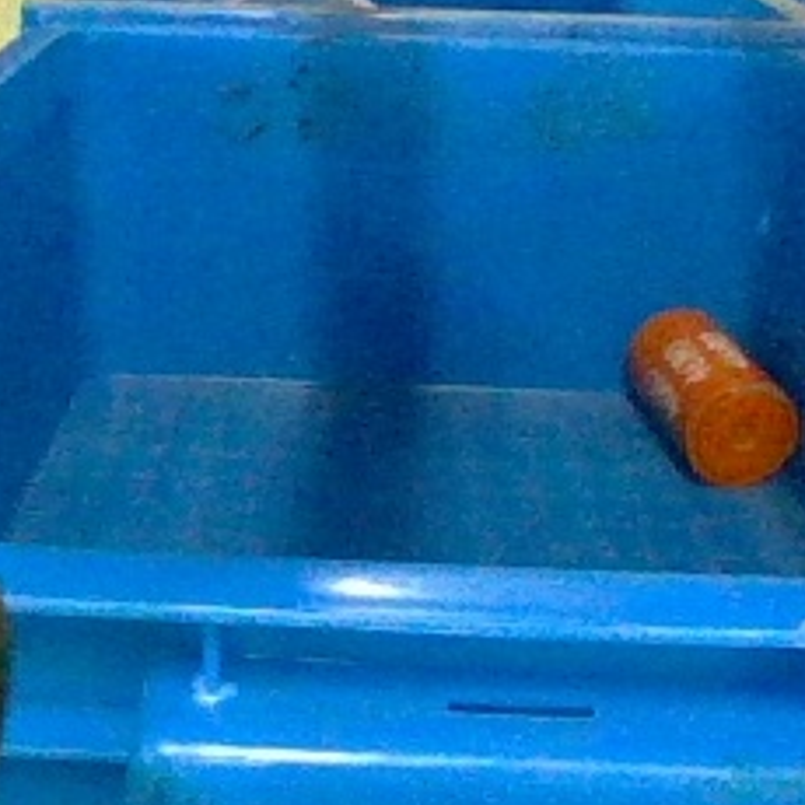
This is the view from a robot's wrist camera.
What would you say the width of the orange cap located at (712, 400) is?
I'd estimate 1.8 inches.
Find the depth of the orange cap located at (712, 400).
Close to 21.3 inches.
